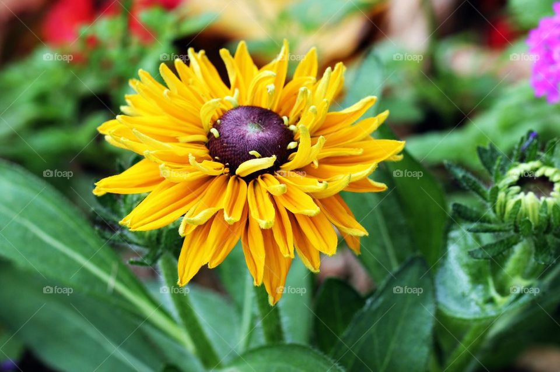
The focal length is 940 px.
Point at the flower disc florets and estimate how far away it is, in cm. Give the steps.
Location: (249, 138)
Endpoints: (209, 139), (293, 136)
Size in pixels = sqrt((293 - 209)**2 + (139 - 136)**2) = 84 px
Actual size ~ 2.2 cm
Depth = focal length * actual size / size in pixels = 940 * 2.2 / 84 = 24.6 cm
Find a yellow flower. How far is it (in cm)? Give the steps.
Location: (247, 162)
Endpoints: (100, 132), (385, 186)
Size in pixels = sqrt((385 - 100)**2 + (186 - 132)**2) = 290 px
Actual size ~ 7.5 cm
Depth = focal length * actual size / size in pixels = 940 * 7.5 / 290 = 24.3 cm
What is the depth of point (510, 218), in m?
0.253
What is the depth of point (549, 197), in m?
0.250
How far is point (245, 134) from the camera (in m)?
0.245
